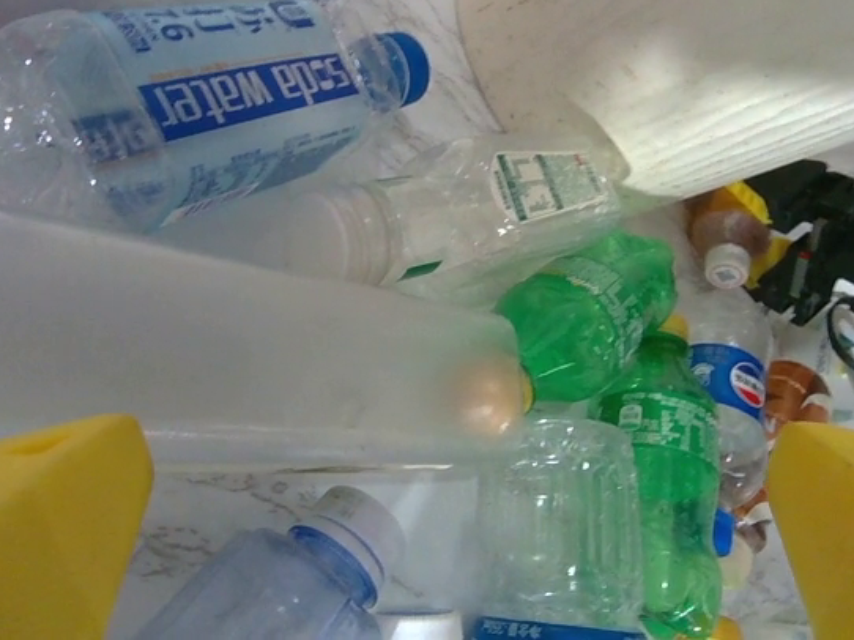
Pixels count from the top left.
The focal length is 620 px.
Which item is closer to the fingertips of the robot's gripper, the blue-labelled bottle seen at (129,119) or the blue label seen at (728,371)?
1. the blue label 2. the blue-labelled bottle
2

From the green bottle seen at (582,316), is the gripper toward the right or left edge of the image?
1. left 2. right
1

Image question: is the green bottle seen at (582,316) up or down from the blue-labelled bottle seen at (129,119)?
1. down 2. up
1

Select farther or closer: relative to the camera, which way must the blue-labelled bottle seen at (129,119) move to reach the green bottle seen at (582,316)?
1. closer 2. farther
2

